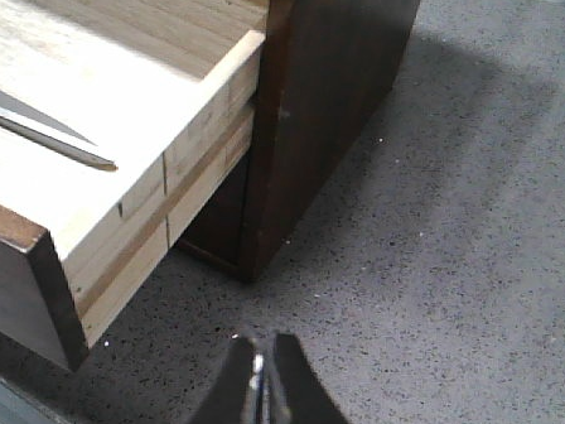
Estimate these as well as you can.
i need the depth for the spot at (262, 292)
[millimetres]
Its depth is about 378 mm.
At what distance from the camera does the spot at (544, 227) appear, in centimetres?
Around 44.4 cm.
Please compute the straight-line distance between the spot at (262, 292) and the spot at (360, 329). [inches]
They're about 2.5 in apart.
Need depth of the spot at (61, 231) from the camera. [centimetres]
I'd say 18.7 cm.
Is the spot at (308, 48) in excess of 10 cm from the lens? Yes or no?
yes
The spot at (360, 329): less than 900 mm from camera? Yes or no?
yes
